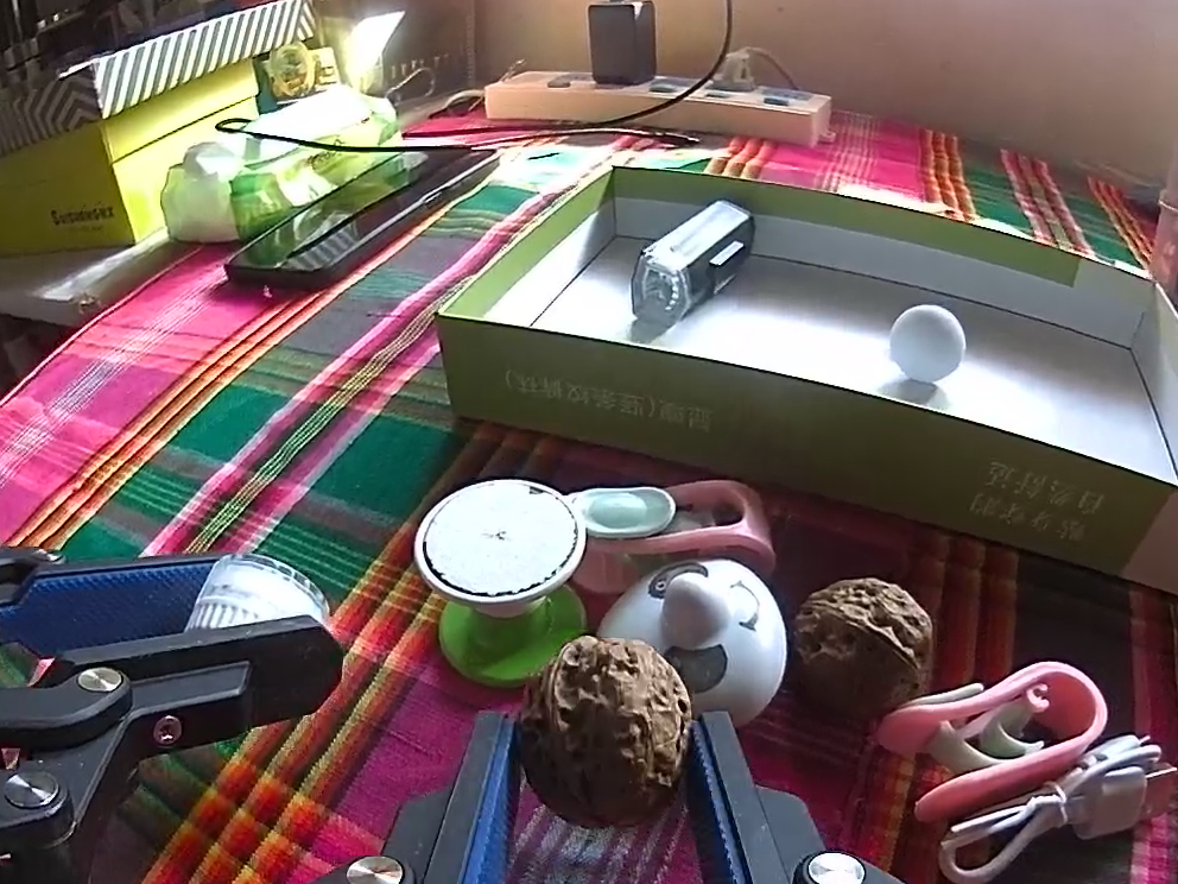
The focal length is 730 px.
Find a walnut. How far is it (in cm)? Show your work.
Pixel: (602, 731)
Edges: (593, 824), (612, 640)
Size in pixels = √((612 − 593)² + (824 − 640)²) = 185 px
True size ≈ 2.9 cm
Distance = focal length × true size / size in pixels = 730 × 2.9 / 185 = 11.4 cm
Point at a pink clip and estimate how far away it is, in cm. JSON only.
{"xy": [1051, 694], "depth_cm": 12.8}
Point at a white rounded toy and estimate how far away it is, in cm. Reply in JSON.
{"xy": [715, 618], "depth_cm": 13.7}
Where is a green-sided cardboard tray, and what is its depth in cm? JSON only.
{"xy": [821, 409], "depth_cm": 16.9}
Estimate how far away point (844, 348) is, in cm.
23.8
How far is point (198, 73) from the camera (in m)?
0.345
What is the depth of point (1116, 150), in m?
0.418
